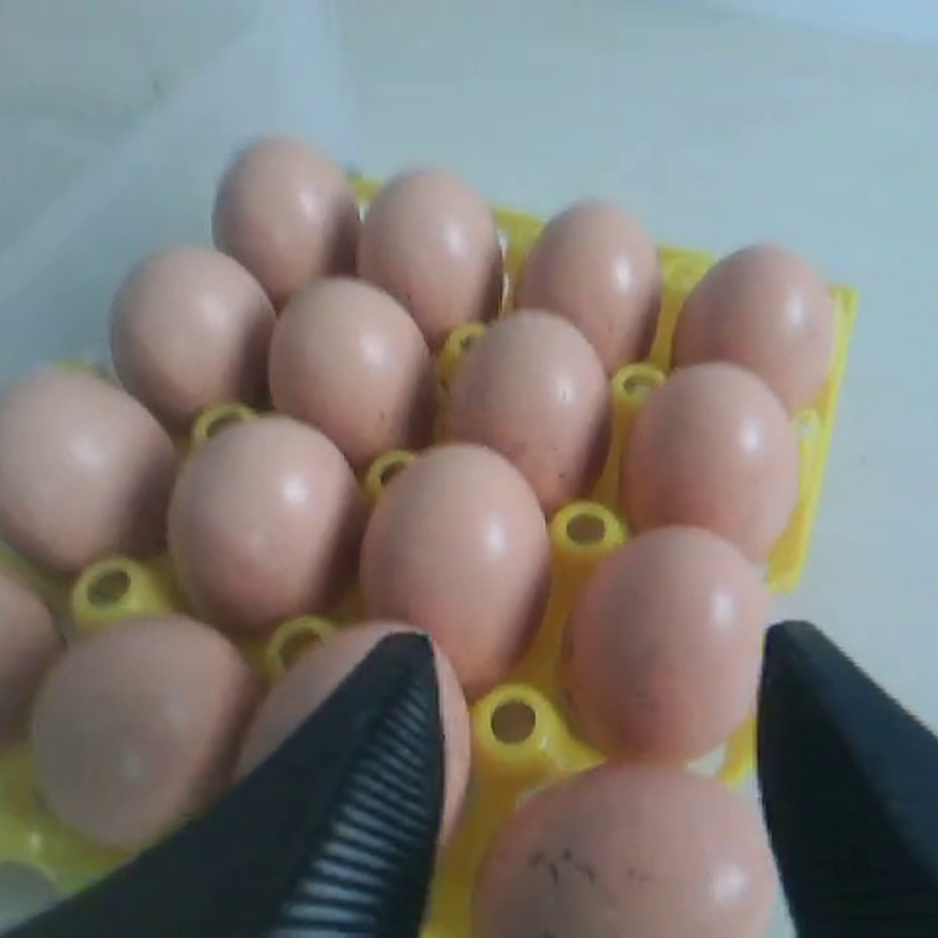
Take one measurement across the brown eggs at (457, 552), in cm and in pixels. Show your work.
True size ≈ 4.2 cm
Edge pixels: (383, 494), (538, 616)
Apparent size = sqrt((538 - 383)^2 + (616 - 494)^2) = 197 px
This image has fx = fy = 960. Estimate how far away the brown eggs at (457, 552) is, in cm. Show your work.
Depth = focal length * true size / apparent size = 960 * 4.2 / 197 = 20.5 cm
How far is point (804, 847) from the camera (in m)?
0.091
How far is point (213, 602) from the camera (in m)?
0.206
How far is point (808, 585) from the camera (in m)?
0.271
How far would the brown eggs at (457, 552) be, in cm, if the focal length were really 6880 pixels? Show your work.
Depth = focal length * true size / apparent size = 6880 * 4.2 / 197 = 146.7 cm
